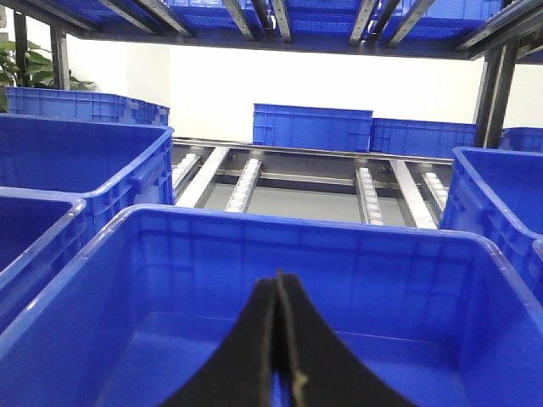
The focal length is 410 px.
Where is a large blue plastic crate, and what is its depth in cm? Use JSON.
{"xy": [282, 126], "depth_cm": 144.2}
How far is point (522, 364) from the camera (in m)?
0.361
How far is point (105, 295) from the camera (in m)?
0.443
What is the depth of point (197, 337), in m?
0.521
